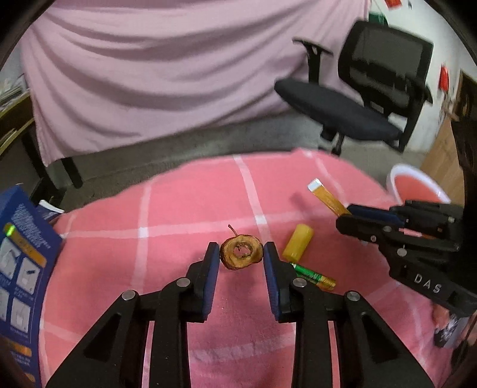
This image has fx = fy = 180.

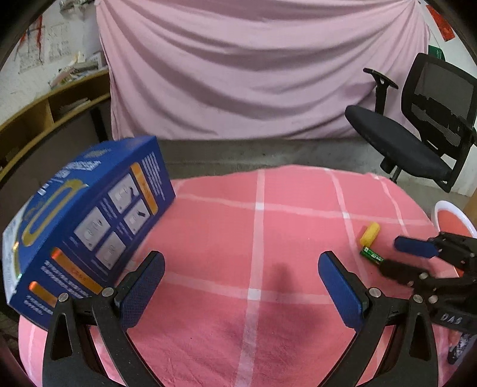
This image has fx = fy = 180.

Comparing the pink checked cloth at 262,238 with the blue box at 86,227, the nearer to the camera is the blue box.
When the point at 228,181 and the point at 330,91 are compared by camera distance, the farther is the point at 330,91.
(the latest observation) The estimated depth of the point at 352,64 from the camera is 59 cm.
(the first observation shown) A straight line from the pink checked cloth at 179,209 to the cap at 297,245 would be 11 cm long.
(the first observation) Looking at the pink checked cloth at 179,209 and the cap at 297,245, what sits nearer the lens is the cap.
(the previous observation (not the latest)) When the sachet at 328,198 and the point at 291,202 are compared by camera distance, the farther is the point at 291,202.
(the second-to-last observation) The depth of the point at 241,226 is 16 cm.
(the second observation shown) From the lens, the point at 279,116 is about 82 cm away.
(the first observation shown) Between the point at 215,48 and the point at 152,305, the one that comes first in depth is the point at 152,305.
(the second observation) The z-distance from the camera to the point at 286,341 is 9 cm.
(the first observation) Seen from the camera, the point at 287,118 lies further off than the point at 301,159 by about 77 cm.
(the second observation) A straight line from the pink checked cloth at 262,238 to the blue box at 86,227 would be 14 cm long.
